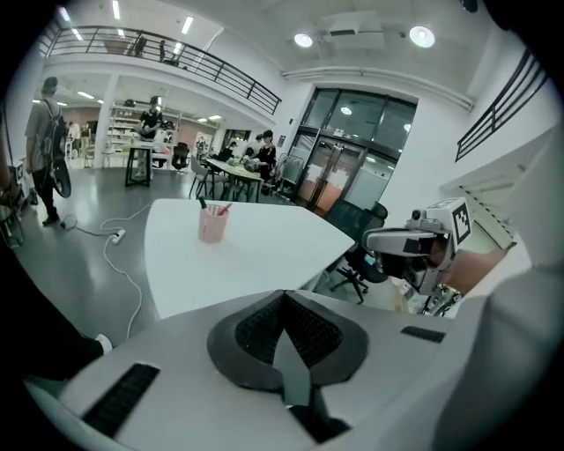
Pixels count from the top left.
1. Could you estimate how much farther the point at (186,183) is from the camera than the holder located at (213,225), in m?
The difference in camera distance, the point at (186,183) minus the holder located at (213,225), is 2.36 meters.
2. Could you estimate how much farther the point at (283,102) is from the camera than the point at (244,237), in m?
The difference in camera distance, the point at (283,102) minus the point at (244,237), is 3.67 meters.
3. Could you estimate how much farther the point at (375,195) is from the camera than the point at (176,243), in m?
The difference in camera distance, the point at (375,195) minus the point at (176,243), is 2.90 meters.
